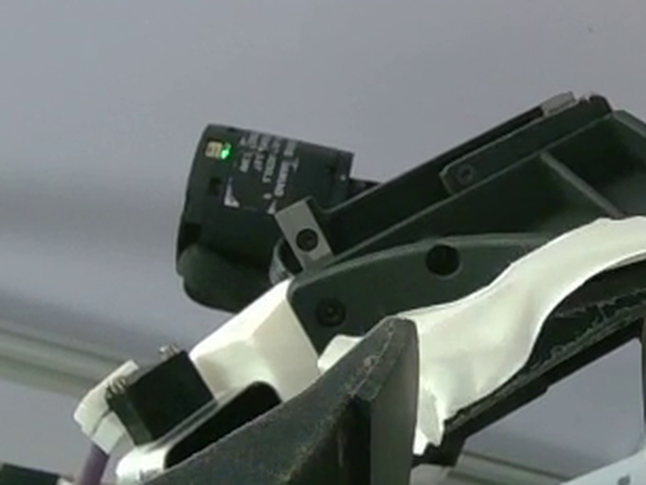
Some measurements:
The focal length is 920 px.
Query: distance camera the spot at pixel column 54, row 301
A) 74.6 cm
B) 231.1 cm
C) 108.7 cm
D) 158.5 cm
Result: A
Query: What's the depth of the spot at pixel column 627, row 363 in this frame?
A) 51.2 cm
B) 77.2 cm
C) 116.5 cm
Result: B
Query: How far is the spot at pixel column 627, row 363 away from the spot at pixel column 297, row 443?
A) 325.4 cm
B) 154.4 cm
C) 34.8 cm
D) 73.3 cm
Result: D
Query: What distance separates the spot at pixel column 176, row 20 from the spot at pixel column 54, row 301?
A) 34.8 cm
B) 23.9 cm
C) 16.4 cm
Result: B
Query: how far the spot at pixel column 589, row 83 from the spot at pixel column 87, row 286
A) 81.7 cm
B) 40.1 cm
C) 57.2 cm
Result: B
Query: Which is nearer to the camera, would you say: the spot at pixel column 498, row 170 or the spot at pixel column 589, row 83?
A) the spot at pixel column 589, row 83
B) the spot at pixel column 498, row 170
Result: B
Query: depth of the spot at pixel column 176, row 20
A) 14.1 cm
B) 64.3 cm
C) 30.1 cm
D) 6.6 cm
Result: B
